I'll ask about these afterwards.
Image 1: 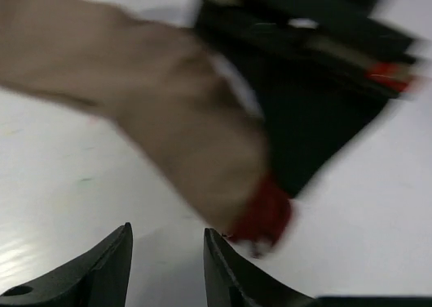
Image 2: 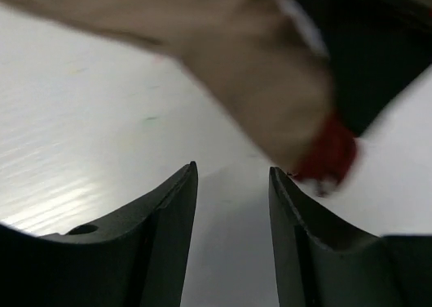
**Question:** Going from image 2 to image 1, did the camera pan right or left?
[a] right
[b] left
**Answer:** [a]

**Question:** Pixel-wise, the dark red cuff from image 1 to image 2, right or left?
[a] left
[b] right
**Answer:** [b]

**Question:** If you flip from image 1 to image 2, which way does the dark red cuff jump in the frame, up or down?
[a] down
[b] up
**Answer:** [b]

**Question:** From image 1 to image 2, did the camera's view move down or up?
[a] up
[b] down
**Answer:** [b]

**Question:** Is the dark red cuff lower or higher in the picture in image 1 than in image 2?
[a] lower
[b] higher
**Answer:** [a]

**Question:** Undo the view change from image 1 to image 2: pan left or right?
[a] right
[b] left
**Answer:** [a]

